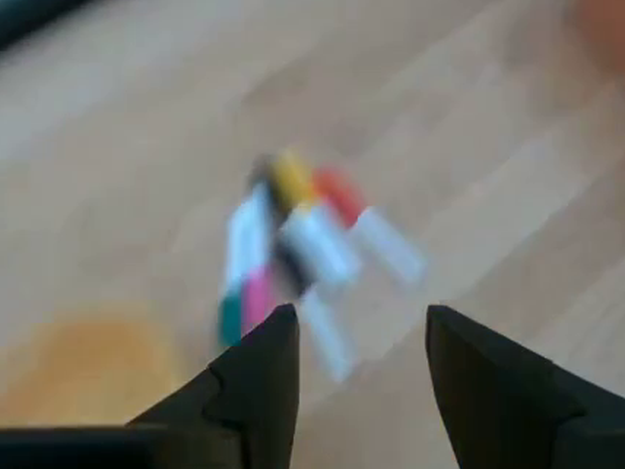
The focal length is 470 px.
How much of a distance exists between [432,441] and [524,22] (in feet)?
0.928

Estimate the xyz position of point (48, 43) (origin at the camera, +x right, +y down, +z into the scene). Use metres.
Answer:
(-0.171, -0.124, 0.307)

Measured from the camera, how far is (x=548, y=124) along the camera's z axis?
1.014 ft

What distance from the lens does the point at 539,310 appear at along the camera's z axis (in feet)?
0.918

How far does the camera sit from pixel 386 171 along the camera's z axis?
0.973ft

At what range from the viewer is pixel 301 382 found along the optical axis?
0.264 meters

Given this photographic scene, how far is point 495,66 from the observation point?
12.52 inches

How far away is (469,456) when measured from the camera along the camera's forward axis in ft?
0.274

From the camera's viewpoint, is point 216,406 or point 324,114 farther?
point 324,114

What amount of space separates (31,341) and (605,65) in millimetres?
403

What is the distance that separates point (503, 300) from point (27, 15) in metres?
0.350

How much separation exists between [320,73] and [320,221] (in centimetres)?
10.1

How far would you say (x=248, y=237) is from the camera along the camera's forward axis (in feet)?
0.915

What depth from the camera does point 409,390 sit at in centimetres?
26.6

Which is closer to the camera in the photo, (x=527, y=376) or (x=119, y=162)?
(x=527, y=376)

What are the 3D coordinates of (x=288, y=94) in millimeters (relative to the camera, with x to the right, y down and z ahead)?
(-16, -90, 306)

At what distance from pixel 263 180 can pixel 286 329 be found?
207mm

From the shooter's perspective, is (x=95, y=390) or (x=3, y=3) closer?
(x=95, y=390)

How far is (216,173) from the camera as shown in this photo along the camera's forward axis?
11.45 inches

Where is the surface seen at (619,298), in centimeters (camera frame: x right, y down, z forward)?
(18.7, 3.9, 28.4)

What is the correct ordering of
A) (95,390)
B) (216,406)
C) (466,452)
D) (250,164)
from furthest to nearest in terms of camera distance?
1. (250,164)
2. (95,390)
3. (466,452)
4. (216,406)

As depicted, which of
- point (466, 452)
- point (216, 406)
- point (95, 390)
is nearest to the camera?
point (216, 406)

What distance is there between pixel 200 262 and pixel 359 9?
0.661ft
